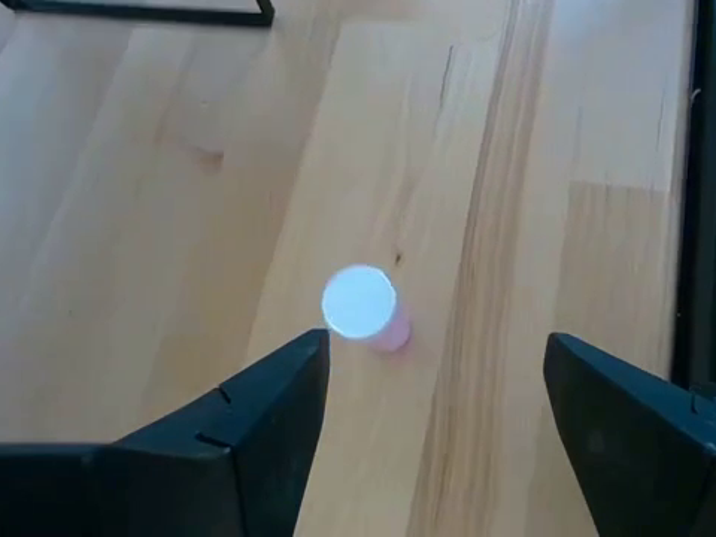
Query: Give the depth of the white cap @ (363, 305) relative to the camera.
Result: approximately 17.1 cm
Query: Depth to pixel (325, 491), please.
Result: approximately 21.2 cm
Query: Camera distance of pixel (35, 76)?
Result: approximately 32.9 cm
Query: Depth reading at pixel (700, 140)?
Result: approximately 22.1 cm
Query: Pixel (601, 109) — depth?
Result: approximately 23.8 cm
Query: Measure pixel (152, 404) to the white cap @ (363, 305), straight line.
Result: approximately 13.6 cm
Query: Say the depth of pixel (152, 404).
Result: approximately 24.2 cm
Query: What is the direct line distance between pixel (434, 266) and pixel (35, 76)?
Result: approximately 29.2 cm
